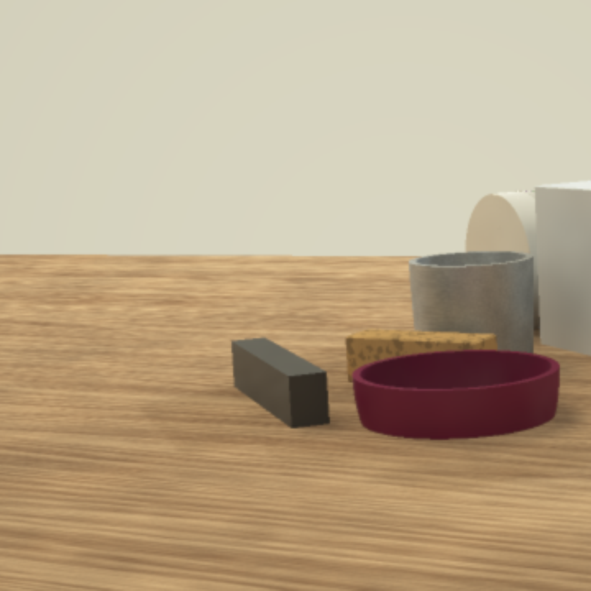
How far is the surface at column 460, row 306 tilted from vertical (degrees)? 2
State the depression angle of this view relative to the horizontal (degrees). 8
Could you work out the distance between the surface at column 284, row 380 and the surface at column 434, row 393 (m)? 0.066
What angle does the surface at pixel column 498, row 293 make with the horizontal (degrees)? 88
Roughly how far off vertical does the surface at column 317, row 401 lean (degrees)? 0
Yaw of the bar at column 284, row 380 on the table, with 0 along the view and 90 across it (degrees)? 15
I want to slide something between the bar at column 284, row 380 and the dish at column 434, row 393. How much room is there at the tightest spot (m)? 0.009
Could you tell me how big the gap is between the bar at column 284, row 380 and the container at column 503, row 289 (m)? 0.065
